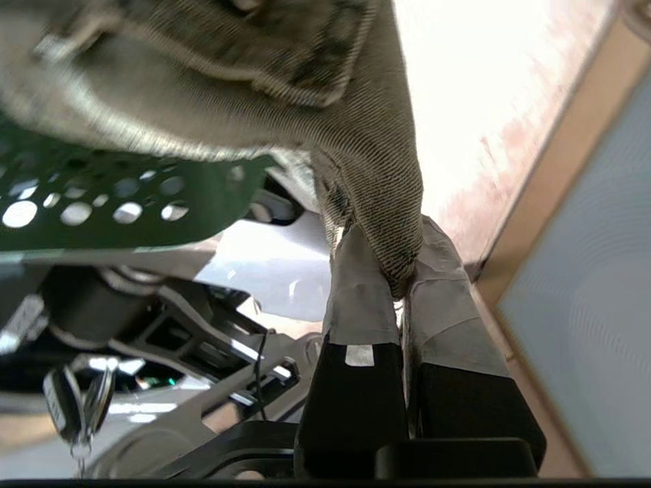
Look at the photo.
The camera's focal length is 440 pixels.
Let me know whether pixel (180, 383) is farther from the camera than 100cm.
No
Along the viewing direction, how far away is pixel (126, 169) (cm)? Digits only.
44.9
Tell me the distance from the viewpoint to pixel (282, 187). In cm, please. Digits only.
56.9
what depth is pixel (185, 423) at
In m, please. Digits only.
0.538
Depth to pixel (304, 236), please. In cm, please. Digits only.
59.8
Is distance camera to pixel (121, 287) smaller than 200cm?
Yes
